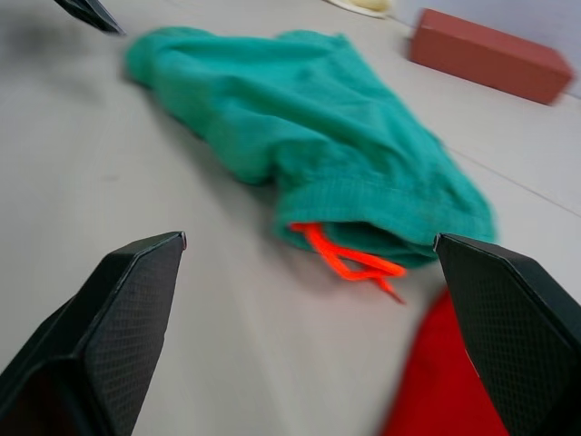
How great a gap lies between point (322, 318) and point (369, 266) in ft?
0.156

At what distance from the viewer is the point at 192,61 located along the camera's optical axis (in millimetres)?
290

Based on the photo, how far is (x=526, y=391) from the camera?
2.49 inches

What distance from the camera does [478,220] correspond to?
8.40 inches

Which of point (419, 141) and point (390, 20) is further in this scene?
point (390, 20)

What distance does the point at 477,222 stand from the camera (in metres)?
0.212

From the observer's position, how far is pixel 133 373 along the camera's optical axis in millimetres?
68

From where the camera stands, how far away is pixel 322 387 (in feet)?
0.556

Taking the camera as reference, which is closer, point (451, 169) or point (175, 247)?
point (175, 247)

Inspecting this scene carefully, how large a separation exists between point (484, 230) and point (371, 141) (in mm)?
87

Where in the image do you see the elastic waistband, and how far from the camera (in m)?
(399, 222), 0.200 m

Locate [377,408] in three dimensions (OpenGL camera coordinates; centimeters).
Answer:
(4.1, -8.9, -16.5)

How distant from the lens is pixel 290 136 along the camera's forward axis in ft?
0.680

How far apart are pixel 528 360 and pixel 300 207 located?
14.7cm

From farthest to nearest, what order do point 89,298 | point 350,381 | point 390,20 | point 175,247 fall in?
1. point 390,20
2. point 350,381
3. point 175,247
4. point 89,298

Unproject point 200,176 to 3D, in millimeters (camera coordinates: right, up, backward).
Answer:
(-64, 29, -256)

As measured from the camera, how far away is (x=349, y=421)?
16.0 centimetres

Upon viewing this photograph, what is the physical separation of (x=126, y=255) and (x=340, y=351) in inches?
5.56
